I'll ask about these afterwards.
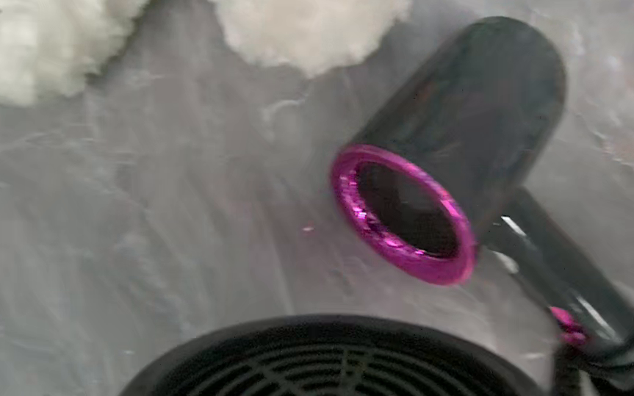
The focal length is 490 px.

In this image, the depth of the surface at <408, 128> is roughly 0.20 m.
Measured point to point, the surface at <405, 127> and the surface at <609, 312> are 0.13 m apart.
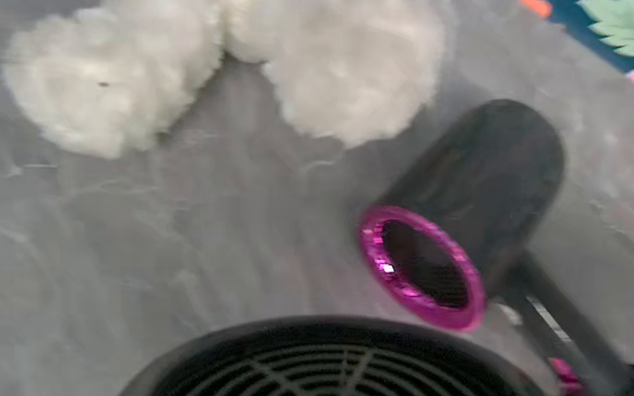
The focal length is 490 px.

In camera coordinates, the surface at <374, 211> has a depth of 0.25 m.
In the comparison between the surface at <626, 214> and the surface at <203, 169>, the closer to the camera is the surface at <203, 169>.
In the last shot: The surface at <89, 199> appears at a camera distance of 0.27 m.
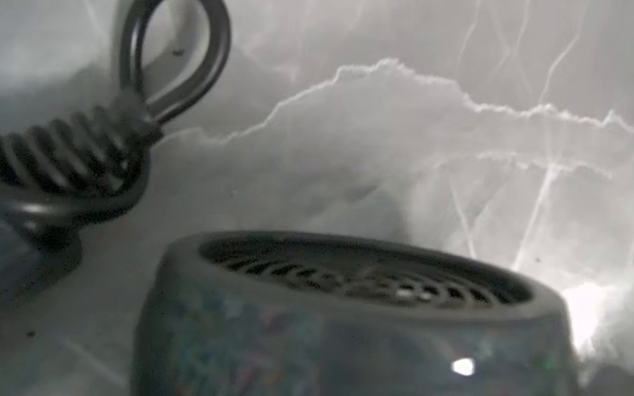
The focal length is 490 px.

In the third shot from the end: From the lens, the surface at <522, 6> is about 0.34 m away.
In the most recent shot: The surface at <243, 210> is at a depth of 0.12 m.
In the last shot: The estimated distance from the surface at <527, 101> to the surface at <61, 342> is 0.13 m.
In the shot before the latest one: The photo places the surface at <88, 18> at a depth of 0.22 m.
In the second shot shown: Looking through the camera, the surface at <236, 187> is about 0.29 m away.
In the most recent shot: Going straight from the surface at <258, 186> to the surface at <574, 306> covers 0.09 m.
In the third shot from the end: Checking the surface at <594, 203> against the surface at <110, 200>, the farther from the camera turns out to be the surface at <594, 203>.
